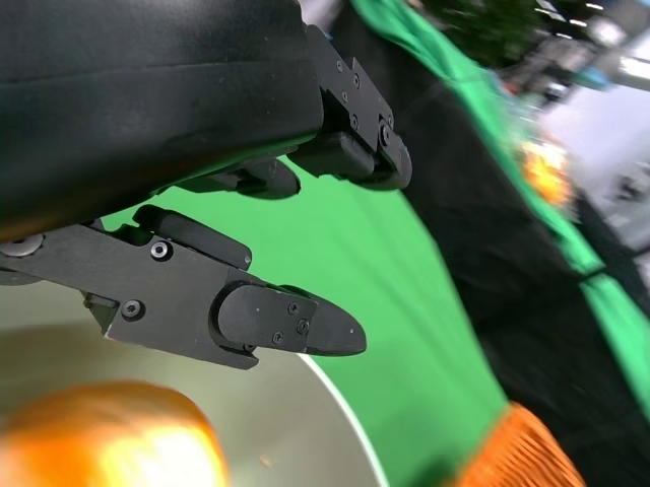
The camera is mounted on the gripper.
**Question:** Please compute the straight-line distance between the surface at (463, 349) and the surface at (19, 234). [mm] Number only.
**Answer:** 454

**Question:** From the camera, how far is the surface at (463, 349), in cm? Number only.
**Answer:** 45.4

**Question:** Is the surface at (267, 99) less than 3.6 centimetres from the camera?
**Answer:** no

